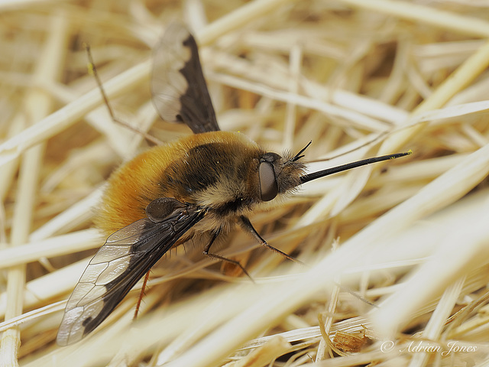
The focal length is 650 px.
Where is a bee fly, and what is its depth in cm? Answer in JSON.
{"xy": [179, 189], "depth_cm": 3.5}
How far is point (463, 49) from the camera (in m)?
0.045
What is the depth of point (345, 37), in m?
0.050
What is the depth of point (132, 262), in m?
0.034
